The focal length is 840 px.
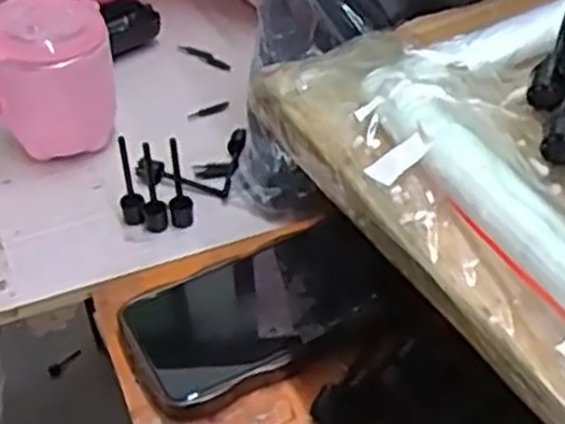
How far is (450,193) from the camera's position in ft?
1.010

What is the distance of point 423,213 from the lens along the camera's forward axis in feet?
1.017

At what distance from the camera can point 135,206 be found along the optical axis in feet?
1.667

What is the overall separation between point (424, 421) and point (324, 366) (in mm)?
60

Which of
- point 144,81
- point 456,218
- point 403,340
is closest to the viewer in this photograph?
point 456,218

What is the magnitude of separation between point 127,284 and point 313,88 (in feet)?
0.585

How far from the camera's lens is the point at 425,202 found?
0.312m

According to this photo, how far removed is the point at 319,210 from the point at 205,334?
203 millimetres

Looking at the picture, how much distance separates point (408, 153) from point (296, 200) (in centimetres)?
18.7

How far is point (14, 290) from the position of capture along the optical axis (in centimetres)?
47.7

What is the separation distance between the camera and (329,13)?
1.467 ft

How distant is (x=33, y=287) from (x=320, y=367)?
0.175m

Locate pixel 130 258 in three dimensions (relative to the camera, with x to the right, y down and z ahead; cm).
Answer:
(-9.1, 2.8, 49.8)

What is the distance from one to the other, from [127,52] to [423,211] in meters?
0.418

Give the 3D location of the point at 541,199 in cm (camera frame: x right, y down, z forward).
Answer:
(8.9, -0.4, 29.6)

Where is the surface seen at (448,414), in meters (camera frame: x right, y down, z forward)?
(0.074, 0.091, 0.386)

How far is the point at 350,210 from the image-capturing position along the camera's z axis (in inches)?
13.13

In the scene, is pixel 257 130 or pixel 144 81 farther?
pixel 144 81

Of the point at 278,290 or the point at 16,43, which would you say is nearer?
the point at 16,43

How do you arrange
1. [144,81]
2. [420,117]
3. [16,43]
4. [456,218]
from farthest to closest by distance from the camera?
[144,81] > [16,43] > [420,117] > [456,218]

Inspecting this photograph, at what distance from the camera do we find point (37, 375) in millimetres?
1317

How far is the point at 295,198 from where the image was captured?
50.9 centimetres

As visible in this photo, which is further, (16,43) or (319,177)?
(16,43)
